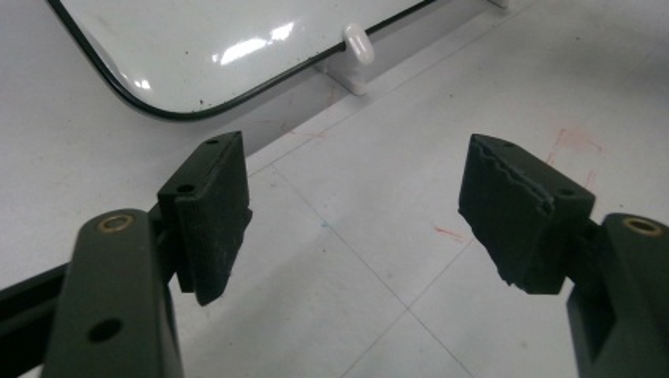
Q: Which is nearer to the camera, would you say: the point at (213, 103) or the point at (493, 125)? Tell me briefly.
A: That would be the point at (213, 103).
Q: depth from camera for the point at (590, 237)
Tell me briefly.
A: Roughly 0.08 meters.
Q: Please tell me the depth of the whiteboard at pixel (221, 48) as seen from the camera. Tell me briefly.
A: Roughly 0.15 meters from the viewpoint.
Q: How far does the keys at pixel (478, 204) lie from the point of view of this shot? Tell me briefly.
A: I'd need a view that shows the keys, and this one doesn't.
